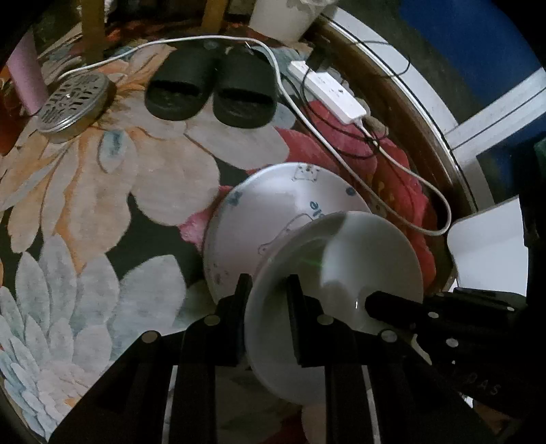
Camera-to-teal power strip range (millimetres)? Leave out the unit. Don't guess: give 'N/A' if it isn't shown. N/A
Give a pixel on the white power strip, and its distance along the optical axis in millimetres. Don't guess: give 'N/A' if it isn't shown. x=328, y=92, 338 millimeters
